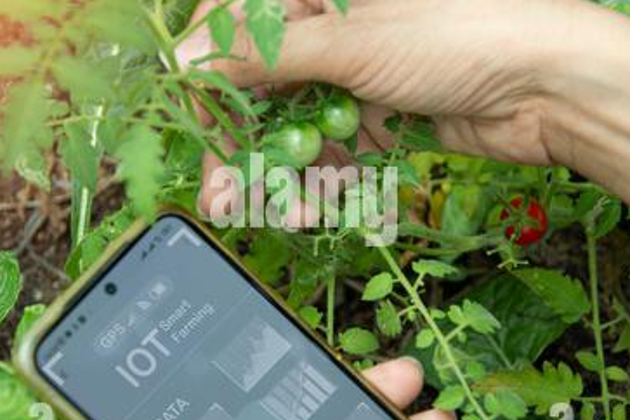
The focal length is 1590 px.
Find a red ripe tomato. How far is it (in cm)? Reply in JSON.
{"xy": [526, 221], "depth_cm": 70.6}
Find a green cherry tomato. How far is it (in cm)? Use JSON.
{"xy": [299, 143], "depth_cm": 59.4}
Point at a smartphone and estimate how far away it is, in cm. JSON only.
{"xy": [202, 365], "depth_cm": 60.3}
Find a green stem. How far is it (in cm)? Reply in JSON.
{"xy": [599, 339], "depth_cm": 71.2}
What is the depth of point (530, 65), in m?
0.623
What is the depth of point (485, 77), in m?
0.621
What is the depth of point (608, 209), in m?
0.712
